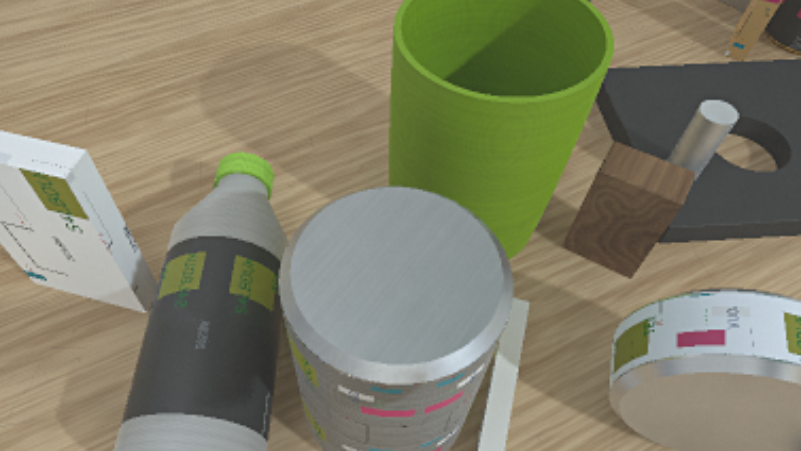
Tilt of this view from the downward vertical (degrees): 38
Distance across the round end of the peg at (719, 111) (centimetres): 2
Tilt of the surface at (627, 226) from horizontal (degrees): 90
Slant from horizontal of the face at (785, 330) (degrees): 3
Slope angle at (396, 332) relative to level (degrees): 0
